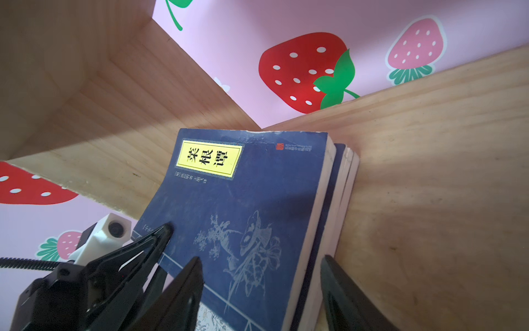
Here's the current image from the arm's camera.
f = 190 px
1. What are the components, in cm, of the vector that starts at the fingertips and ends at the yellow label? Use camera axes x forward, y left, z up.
[9.2, 5.0, 5.4]
